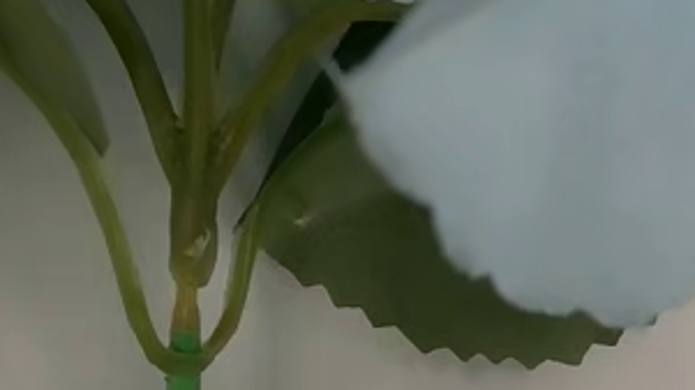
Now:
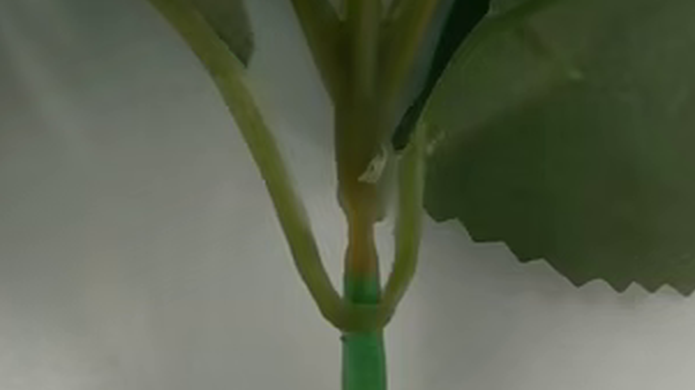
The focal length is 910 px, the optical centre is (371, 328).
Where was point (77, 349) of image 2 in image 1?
[62, 371]
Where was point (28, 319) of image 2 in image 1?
[22, 344]
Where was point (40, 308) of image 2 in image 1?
[33, 334]
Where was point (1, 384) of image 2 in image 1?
out of view
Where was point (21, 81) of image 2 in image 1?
[31, 142]
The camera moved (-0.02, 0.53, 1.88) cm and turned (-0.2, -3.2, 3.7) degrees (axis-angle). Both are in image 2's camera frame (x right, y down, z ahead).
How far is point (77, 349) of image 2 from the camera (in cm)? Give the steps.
Match in image 1: (62, 371)
Lens distortion: small
Corrected for the turn = (62, 371) rotated by (0.2, 3.2, -3.7) degrees = (121, 385)
Disparity in x = 121 - 77 = 44 px
Pixels from centre = 121 - 371 = -250 px
Depth = (focal length * move right - pixels from centre * move ahead) / disparity = (910 * (-0.02) - (-250) * 1.88) / 44 = (-18.2 - (-470)) / 44 = 451.8 / 44 = 10.3 cm
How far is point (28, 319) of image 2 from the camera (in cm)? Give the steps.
Match in image 1: (22, 344)
Lens distortion: small
Corrected for the turn = (22, 344) rotated by (0.2, 3.2, -3.7) degrees = (81, 361)
Disparity in x = 81 - 28 = 53 px
Pixels from centre = 81 - 371 = -290 px
Depth = (focal length * move right - pixels from centre * move ahead) / disparity = (910 * (-0.02) - (-290) * 1.88) / 53 = (-18.2 - (-545.2)) / 53 = 527 / 53 = 9.9 cm
